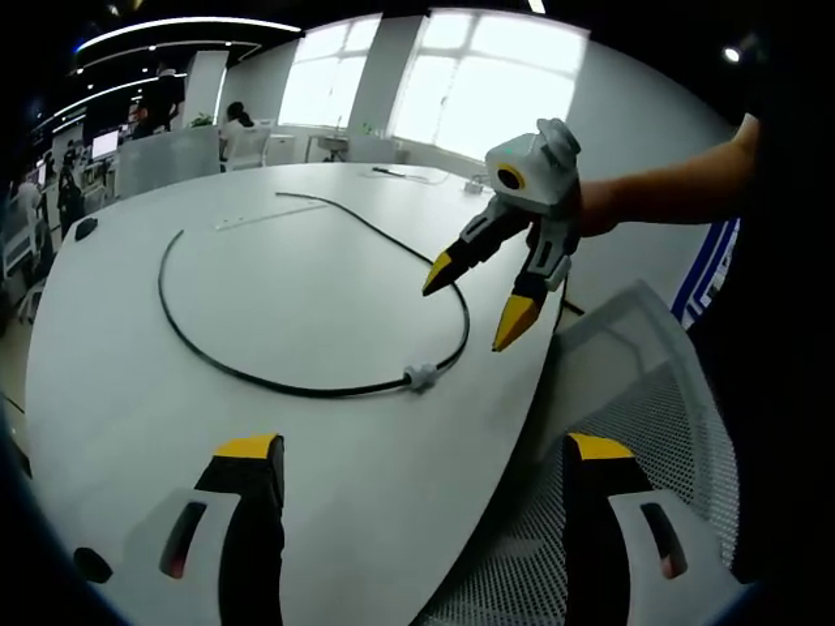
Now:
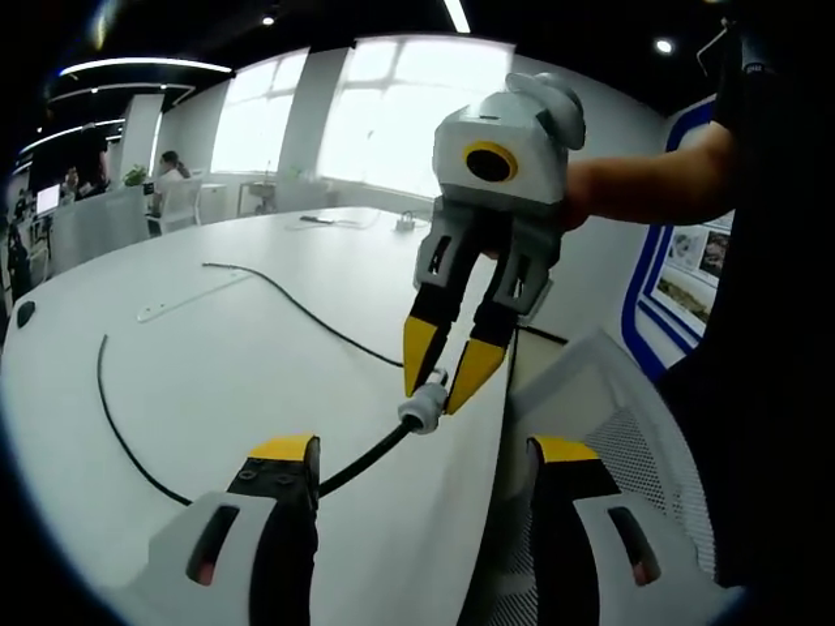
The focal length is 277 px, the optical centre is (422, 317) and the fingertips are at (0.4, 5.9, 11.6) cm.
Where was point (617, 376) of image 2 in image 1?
[660, 328]
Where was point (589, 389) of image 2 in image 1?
[630, 335]
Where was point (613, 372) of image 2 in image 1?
[656, 323]
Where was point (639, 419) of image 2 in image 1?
[678, 375]
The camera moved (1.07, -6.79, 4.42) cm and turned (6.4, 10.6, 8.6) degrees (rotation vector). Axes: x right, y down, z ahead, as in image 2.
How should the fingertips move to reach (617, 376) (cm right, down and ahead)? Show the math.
Same point in image 1: (660, 328)
Lens distortion: too large to triangulate
Depth by eye ~ 24.4 cm
Right of the camera ~ 21.4 cm
Down from the camera ~ 6.5 cm
Offset = (right, down, depth) - fingertips = (21.4, 6.5, 24.4) - (0.4, 5.9, 11.6) = (21.0, 0.6, 12.8) cm
Between the fingers? no
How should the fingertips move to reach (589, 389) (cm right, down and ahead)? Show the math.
Same point in image 1: (630, 335)
Lens distortion: too large to triangulate
Depth by eye ~ 28.0 cm
Right of the camera ~ 19.9 cm
Down from the camera ~ 8.6 cm
Offset = (right, down, depth) - fingertips = (19.9, 8.6, 28.0) - (0.4, 5.9, 11.6) = (19.5, 2.7, 16.4) cm
Between the fingers? no
